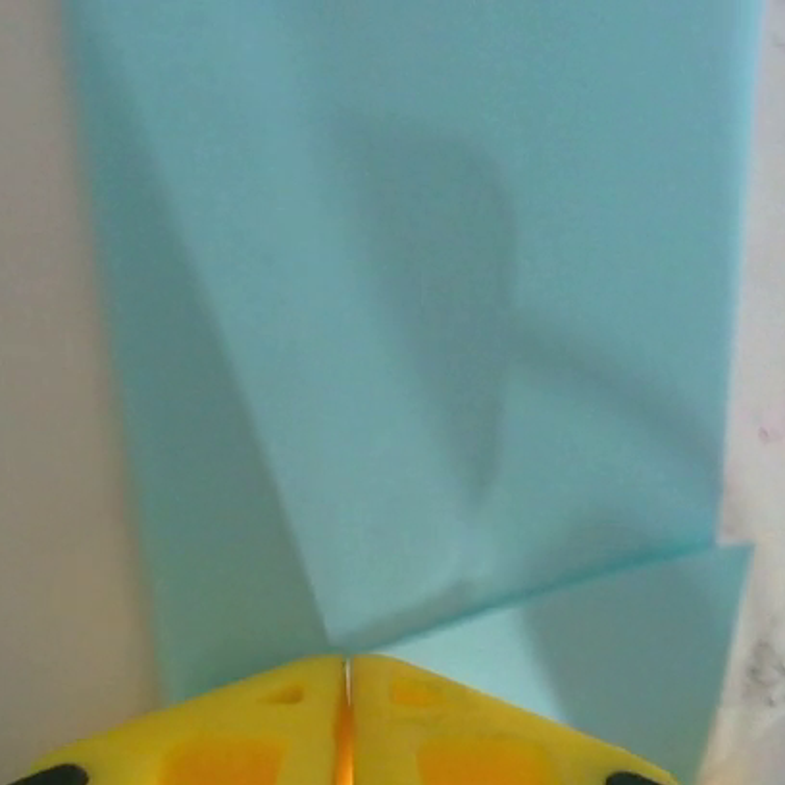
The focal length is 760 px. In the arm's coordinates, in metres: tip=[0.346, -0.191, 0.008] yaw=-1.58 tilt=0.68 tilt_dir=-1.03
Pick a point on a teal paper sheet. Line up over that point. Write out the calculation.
Teal paper sheet: at (618, 655)
Where the gripper would land: (343, 693)
Error right in the image ≈ 0.055 m
Error up in the image ≈ -0.008 m, ignoring height (the point only appears above the landing spot because of the viewpoint)
Image right, in the arm's axes = (cos(yaw), sin(yaw)) = (cos(-1.58), sin(-1.58)) = (-0.009, -1.000)
Image up, in the arm's axes = (-sin(yaw), cos(yaw)) = (1.000, -0.009)
Move = error right * image right + error up * image up = 0.055 * (-0.009, -1.000) + (-0.008) * (1.000, -0.009) = (-0.008, -0.055) m
Target = tip + move = (0.346, -0.191) + (-0.008, -0.055) = (0.338, -0.246) m
Distance to move = sqrt((-0.008)^2 + (-0.055)^2) = 0.056 m
Lined up already (within 0.02 m)? 0.056 >= 0.02, so no
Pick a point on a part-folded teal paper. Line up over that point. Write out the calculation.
Part-folded teal paper: at (418, 239)
Where the gripper would land: (343, 693)
Error right in the image ≈ 0.009 m
Error up in the image ≈ 0.056 m
Image right, in the arm's axes = (cos(yaw), sin(yaw)) = (cos(-1.58), sin(-1.58)) = (-0.009, -1.000)
Image up, in the arm's axes = (-sin(yaw), cos(yaw)) = (1.000, -0.009)
Move = error right * image right + error up * image up = 0.009 * (-0.009, -1.000) + 0.056 * (1.000, -0.009) = (0.056, -0.010) m
Target = tip + move = (0.346, -0.191) + (0.056, -0.010) = (0.402, -0.201) m
Distance to move = sqrt(0.056^2 + (-0.010)^2) = 0.057 m
Lined up already (within 0.02 m)? 0.057 >= 0.02, so no
